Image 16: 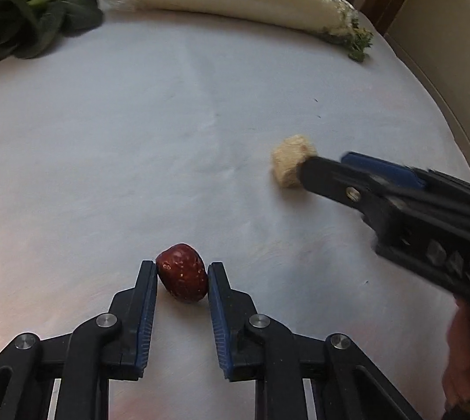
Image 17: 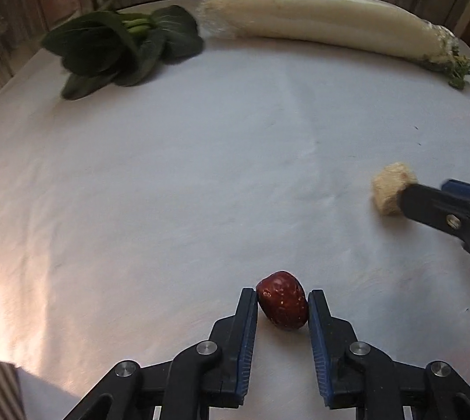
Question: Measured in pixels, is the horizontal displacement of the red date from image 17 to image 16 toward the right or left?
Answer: left

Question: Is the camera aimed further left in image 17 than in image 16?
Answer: yes

